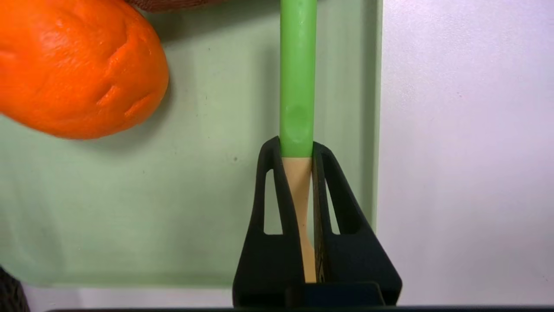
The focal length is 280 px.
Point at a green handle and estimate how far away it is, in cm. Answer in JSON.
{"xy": [297, 29], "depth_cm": 10.3}
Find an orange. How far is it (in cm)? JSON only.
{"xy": [85, 75], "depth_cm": 10.8}
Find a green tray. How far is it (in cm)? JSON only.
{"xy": [126, 204], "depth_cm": 19.7}
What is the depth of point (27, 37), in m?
0.10
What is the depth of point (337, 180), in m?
0.10
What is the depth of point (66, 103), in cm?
11.0
